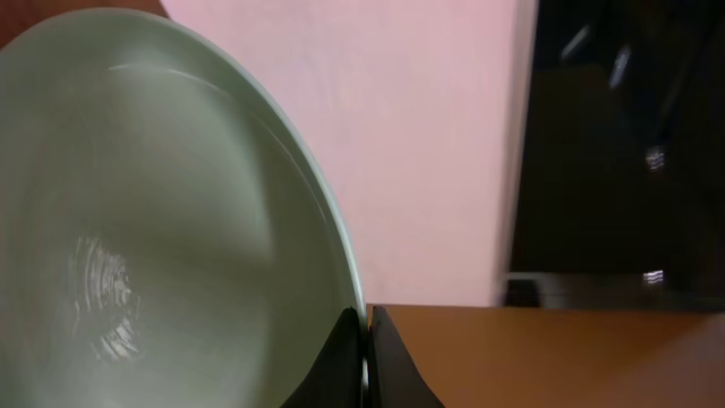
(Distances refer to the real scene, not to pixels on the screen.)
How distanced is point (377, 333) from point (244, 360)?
0.067m

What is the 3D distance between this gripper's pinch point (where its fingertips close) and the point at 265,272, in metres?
0.037

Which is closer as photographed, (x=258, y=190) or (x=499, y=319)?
(x=258, y=190)

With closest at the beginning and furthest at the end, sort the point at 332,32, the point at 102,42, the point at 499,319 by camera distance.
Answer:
the point at 102,42 → the point at 332,32 → the point at 499,319

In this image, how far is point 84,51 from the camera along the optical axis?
0.111 metres

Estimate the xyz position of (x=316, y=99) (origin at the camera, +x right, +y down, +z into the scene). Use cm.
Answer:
(-5.0, -12.2, 43.4)

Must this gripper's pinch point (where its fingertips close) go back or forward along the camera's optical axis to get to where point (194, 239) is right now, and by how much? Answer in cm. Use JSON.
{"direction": "forward", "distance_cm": 2.4}

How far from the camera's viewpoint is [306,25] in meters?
0.370

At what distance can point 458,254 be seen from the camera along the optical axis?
591 mm

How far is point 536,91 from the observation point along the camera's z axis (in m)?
0.405

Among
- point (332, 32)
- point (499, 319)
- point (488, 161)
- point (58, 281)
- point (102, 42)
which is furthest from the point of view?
point (499, 319)

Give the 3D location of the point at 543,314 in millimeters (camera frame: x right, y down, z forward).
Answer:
(320, 195, 635)

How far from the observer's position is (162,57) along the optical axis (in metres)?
0.107

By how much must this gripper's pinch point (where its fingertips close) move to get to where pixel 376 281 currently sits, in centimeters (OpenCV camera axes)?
(3.2, 11.1, 58.3)

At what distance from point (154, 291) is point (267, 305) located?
0.139ft

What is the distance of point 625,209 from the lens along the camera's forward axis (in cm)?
50.1

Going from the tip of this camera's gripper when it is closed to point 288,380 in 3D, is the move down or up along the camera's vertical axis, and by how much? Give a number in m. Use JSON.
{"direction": "down", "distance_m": 0.023}

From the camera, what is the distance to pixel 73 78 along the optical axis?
0.379 feet

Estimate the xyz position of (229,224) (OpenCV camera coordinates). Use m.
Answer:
(-0.041, 0.007, 0.115)

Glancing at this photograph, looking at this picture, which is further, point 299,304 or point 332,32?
point 332,32

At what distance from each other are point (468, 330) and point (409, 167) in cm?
33.1

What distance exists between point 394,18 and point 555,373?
551 mm

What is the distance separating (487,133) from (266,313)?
0.379 meters

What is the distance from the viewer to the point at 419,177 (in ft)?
1.627

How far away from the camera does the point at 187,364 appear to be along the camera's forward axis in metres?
0.125

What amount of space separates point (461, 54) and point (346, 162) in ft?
0.660

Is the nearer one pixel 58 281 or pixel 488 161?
pixel 58 281
